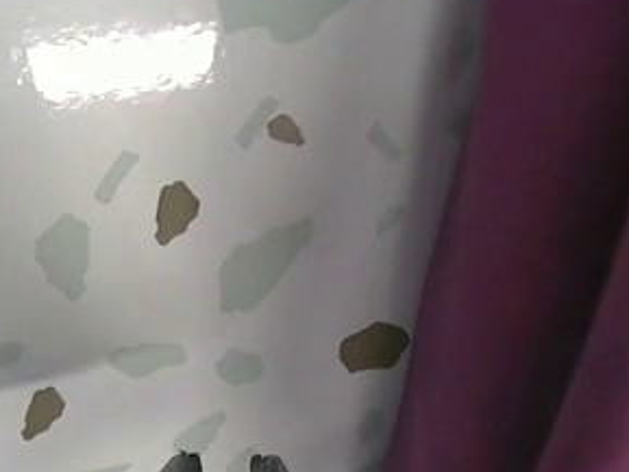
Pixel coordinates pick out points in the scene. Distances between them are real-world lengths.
- Measure how far the spot at [151, 229] and the spot at [131, 383] are from each other.
- Roughly 3.5 centimetres.
- Compare the spot at [131, 383] with the spot at [55, 190]: which one is closer to the camera?
- The spot at [55, 190].
- Which has the larger distance to the camera, the spot at [151, 229] or the spot at [334, 457]?
- The spot at [334, 457].
- Estimate how far from the lens the spot at [547, 464] is.
- Roughly 12.7 centimetres.
- How much distance separates the camera from the spot at [144, 377]?
- Roughly 17.1 centimetres.
